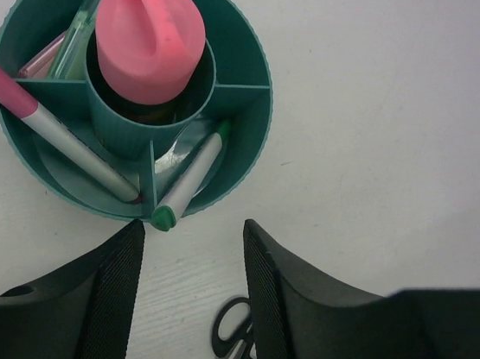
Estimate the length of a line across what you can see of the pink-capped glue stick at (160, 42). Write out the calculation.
Actual size: about 4.1 cm
Endpoints: (96, 42), (205, 42)
Size in pixels = 205 - 96 = 109 px
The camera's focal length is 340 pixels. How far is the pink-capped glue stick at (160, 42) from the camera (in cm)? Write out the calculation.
Distance from the camera = focal length * actual size / size in pixels = 340 * 4.1 / 109 = 12.8 cm
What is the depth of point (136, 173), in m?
0.23
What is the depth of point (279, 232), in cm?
29.8
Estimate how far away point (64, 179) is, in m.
0.20
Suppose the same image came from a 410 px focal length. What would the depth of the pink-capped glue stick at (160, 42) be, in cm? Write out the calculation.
Distance from the camera = focal length * actual size / size in pixels = 410 * 4.1 / 109 = 15.4 cm
